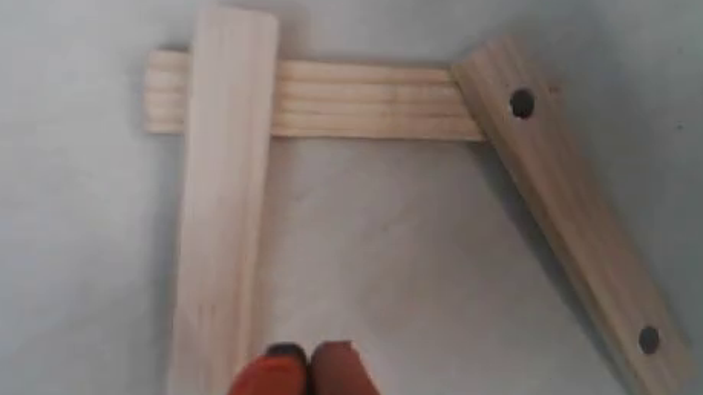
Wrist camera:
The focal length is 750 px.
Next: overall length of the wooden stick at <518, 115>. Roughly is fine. 107 millimetres
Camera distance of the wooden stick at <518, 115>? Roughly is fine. 192 millimetres
